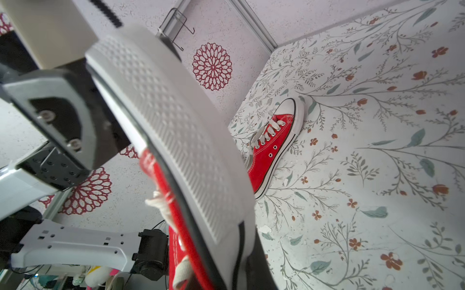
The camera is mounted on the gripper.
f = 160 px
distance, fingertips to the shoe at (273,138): 28.9 cm
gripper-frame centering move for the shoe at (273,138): right 9.3 cm / down 6.7 cm
